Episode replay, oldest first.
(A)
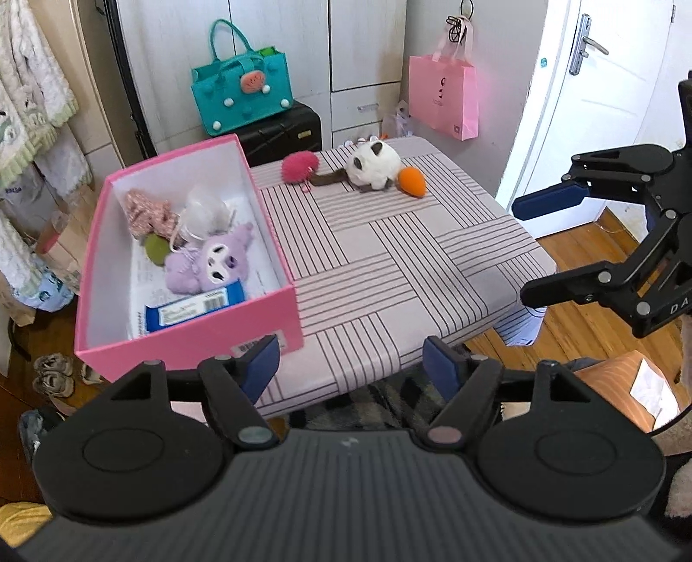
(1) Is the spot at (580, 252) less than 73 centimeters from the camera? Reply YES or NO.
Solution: NO
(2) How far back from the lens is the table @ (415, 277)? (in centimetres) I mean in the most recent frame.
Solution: 39.3 centimeters
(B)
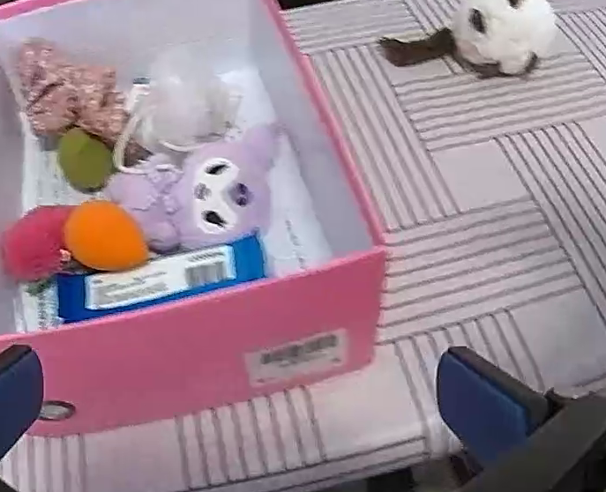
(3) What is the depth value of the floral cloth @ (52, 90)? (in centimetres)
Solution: 43.0 centimeters
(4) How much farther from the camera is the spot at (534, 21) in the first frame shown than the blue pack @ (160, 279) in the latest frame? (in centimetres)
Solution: 20.4 centimeters
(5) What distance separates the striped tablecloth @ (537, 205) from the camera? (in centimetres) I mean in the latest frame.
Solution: 42.8 centimeters
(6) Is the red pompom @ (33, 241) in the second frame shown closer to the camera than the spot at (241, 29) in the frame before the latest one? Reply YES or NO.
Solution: YES
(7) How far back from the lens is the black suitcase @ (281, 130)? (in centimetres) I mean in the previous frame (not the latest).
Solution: 94.5 centimeters
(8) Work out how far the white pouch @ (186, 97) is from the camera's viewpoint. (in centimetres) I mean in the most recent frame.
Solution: 40.1 centimeters
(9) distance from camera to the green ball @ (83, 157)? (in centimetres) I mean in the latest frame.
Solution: 42.9 centimeters
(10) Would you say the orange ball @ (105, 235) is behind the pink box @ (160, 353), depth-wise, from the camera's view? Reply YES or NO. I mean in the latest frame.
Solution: YES
